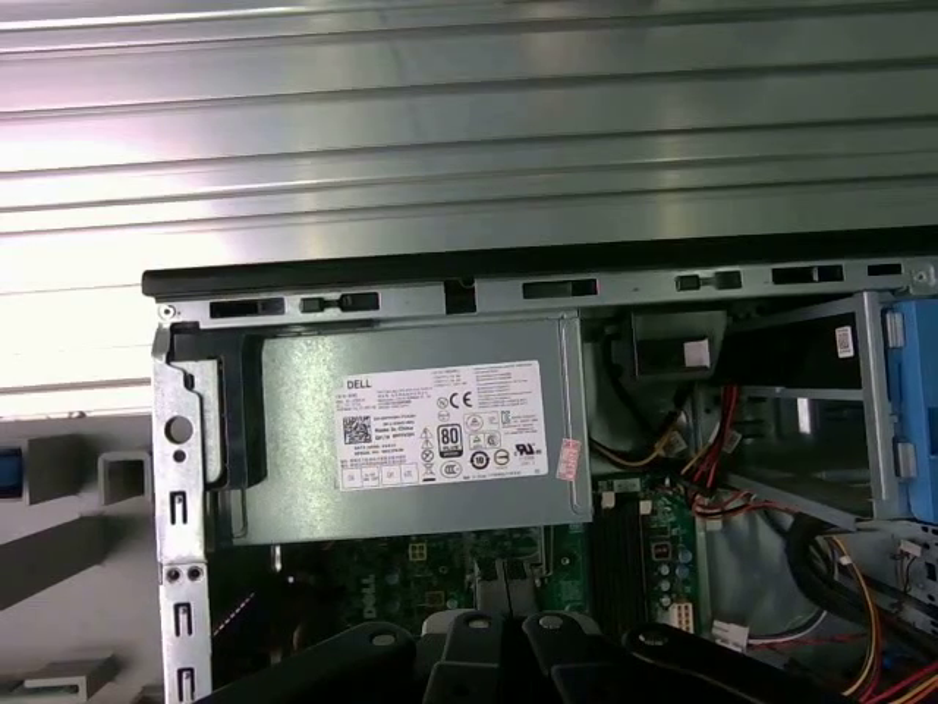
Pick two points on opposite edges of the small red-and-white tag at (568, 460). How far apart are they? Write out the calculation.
True span ~ 1.6 cm
Edge pixels: (565, 480), (572, 438)
Span in pixels = sqrt((572 - 565)**2 + (480 - 438)**2) = 43 px
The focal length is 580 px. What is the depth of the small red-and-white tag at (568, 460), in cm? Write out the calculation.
Distance from the camera = focal length * true span / span in pixels = 580 * 1.6 / 43 = 21.6 cm
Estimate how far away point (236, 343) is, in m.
0.206
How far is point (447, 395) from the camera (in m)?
0.216
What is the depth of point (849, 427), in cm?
36.3
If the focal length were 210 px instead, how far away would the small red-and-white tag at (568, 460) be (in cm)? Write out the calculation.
Distance from the camera = focal length * true span / span in pixels = 210 * 1.6 / 43 = 7.8 cm
